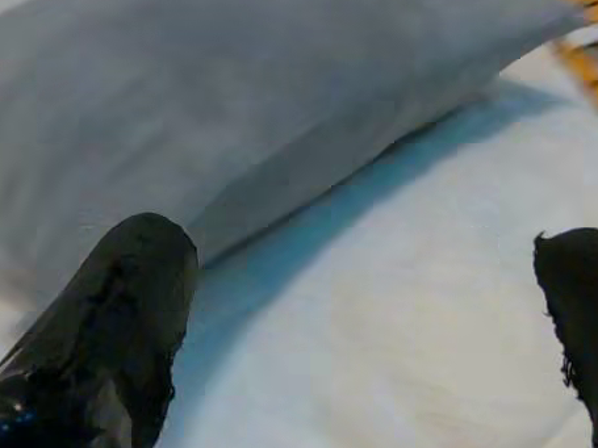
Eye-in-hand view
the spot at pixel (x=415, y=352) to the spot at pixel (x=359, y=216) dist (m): 0.102
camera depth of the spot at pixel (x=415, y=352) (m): 0.259
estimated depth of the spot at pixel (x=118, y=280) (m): 0.077
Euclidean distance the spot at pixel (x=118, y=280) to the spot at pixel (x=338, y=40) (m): 0.213
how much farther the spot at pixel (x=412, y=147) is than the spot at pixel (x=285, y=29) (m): 0.141
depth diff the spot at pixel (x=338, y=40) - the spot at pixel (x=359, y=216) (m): -0.074
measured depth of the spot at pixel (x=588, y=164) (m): 0.367
